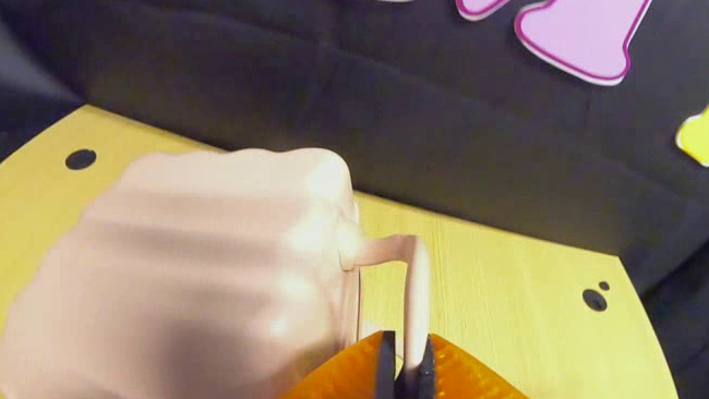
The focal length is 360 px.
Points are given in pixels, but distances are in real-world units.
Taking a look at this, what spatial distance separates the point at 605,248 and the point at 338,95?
0.587 m

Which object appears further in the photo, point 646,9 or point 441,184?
point 441,184

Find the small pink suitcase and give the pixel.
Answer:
(180, 301)

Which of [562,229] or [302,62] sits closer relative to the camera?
[302,62]

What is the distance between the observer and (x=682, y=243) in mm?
500

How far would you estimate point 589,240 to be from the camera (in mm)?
548

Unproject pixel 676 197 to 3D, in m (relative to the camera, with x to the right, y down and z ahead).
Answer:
(0.543, 0.008, 0.417)

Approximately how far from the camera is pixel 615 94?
31.6cm

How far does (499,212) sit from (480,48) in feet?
1.021

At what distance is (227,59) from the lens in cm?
37.3

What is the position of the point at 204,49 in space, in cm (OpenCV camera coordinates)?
(-18.9, -19.6, 36.3)

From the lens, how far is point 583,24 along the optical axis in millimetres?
261

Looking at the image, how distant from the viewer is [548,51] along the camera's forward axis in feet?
0.972

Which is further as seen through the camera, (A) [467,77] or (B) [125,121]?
(B) [125,121]

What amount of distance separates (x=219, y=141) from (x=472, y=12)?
41.1 centimetres

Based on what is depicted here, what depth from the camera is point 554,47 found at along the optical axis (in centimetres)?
29.0

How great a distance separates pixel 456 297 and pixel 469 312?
0.030 m

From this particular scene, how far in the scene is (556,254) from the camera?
1.824 feet
